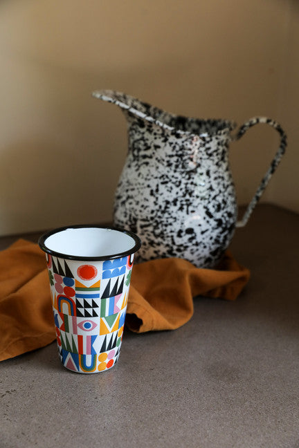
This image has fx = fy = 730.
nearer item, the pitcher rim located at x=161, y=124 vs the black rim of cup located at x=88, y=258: the black rim of cup
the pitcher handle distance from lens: 94.5 cm
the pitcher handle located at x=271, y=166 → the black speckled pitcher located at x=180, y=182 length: 13.0 cm
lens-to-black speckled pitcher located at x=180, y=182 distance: 89.9 cm
